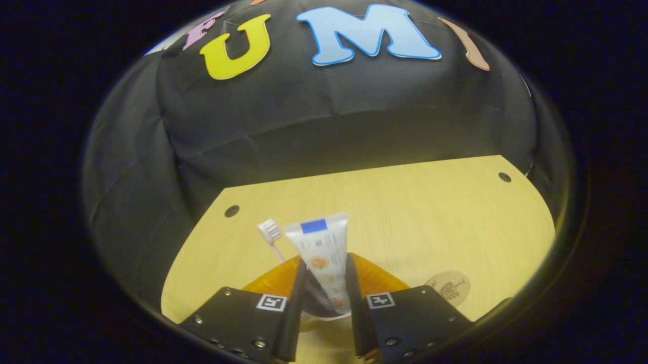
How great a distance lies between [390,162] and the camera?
432mm

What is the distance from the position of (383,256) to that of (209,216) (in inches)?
22.58

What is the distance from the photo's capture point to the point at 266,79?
342 millimetres

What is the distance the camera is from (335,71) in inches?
12.08

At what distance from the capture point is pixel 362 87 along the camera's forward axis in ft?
1.065

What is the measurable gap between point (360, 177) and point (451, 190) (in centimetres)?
23.6

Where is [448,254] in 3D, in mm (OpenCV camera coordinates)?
(193, 121, 179)

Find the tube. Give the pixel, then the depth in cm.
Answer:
[321, 250], 11.0 cm

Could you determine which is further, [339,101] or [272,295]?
[339,101]

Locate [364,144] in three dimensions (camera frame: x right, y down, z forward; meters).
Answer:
(0.107, -0.128, 0.416)

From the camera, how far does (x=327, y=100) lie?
1.186 feet

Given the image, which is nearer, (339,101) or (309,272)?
(309,272)

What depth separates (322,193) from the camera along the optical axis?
1.344 feet

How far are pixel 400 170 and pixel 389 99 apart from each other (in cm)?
21.4

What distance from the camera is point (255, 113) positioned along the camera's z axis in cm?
39.9

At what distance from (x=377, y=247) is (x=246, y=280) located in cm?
26.5

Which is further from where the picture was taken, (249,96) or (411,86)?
(249,96)

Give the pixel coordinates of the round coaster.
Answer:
(448, 288)

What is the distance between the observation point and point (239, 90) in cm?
35.0
